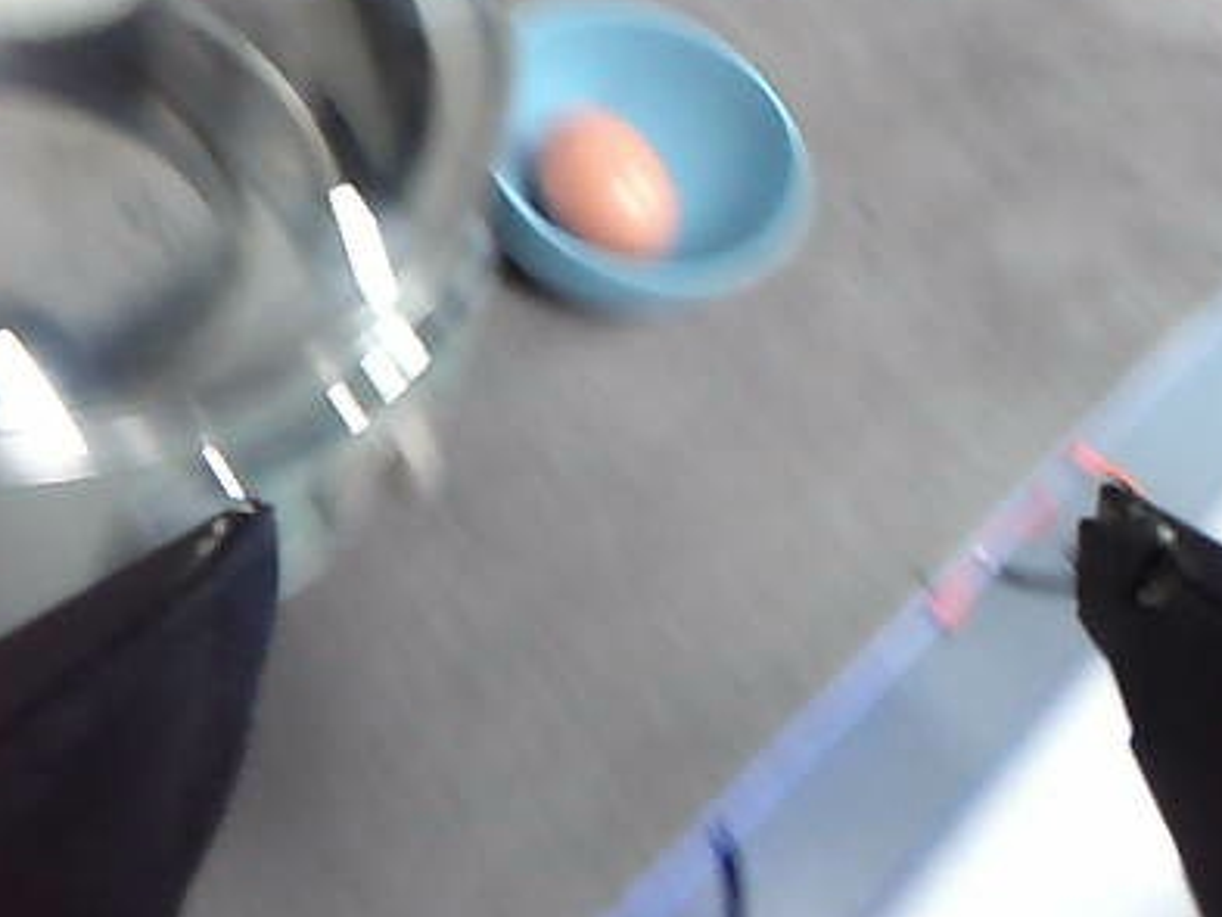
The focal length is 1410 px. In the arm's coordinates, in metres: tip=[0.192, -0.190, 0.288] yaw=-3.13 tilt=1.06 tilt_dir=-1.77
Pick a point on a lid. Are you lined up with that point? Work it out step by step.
Lid: at (7, 97)
Going straight down, the gripper lands: below the picture
Error right in the picture ≈ -0.123 m
Error up in the picture ≈ 0.229 m
Picture right, in the arm's axes = (cos(yaw), sin(yaw)) = (cos(-3.13), sin(-3.13)) = (-1.000, -0.012)
Picture up, in the arm's axes = (-sin(yaw), cos(yaw)) = (0.012, -1.000)
Move = error right × picture right + error up × picture up = -0.123 × (-1.000, -0.012) + 0.229 × (0.012, -1.000) = (0.126, -0.228) m
Target = tip + move = (0.192, -0.190) + (0.126, -0.228) = (0.318, -0.418) m
Distance to move = √(0.126² + (-0.228)²) = 0.260 m
Lined up (within 0.02 m)? 0.260 ≥ 0.02, so no
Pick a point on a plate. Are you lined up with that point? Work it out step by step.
Plate: at (710, 147)
Going straight down, the gripper lands: below the picture
Error right in the picture ≈ 0.100 m
Error up in the picture ≈ 0.288 m
Picture right, in the arm's axes = (cos(yaw), sin(yaw)) = (cos(-3.13), sin(-3.13)) = (-1.000, -0.012)
Picture up, in the arm's axes = (-sin(yaw), cos(yaw)) = (0.012, -1.000)
Move = error right × picture right + error up × picture up = 0.100 × (-1.000, -0.012) + 0.288 × (0.012, -1.000) = (-0.097, -0.289) m
Target = tip + move = (0.192, -0.190) + (-0.097, -0.289) = (0.095, -0.479) m
Distance to move = √((-0.097)² + (-0.289)²) = 0.305 m
Lined up (within 0.02 m)? 0.305 ≥ 0.02, so no
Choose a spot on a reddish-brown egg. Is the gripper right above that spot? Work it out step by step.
Reddish-brown egg: at (607, 178)
Going straight down, the gripper lands: below the picture
Error right in the picture ≈ 0.059 m
Error up in the picture ≈ 0.255 m
Picture right, in the arm's axes = (cos(yaw), sin(yaw)) = (cos(-3.13), sin(-3.13)) = (-1.000, -0.012)
Picture up, in the arm's axes = (-sin(yaw), cos(yaw)) = (0.012, -1.000)
Move = error right × picture right + error up × picture up = 0.059 × (-1.000, -0.012) + 0.255 × (0.012, -1.000) = (-0.056, -0.256) m
Target = tip + move = (0.192, -0.190) + (-0.056, -0.256) = (0.136, -0.446) m
Distance to move = √((-0.056)² + (-0.256)²) = 0.262 m
Lined up (within 0.02 m)? 0.262 ≥ 0.02, so no
